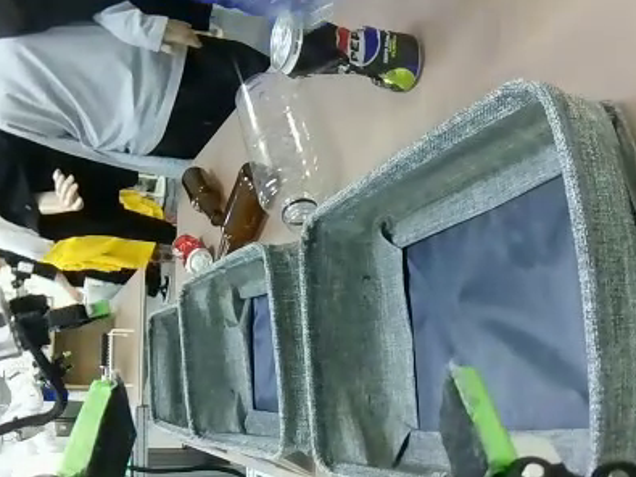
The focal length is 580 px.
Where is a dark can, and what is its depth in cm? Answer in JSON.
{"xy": [385, 57], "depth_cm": 49.5}
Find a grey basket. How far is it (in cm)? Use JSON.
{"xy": [532, 134], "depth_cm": 33.9}
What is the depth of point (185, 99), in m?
1.291
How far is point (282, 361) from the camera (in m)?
0.541
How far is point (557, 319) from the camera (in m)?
0.338
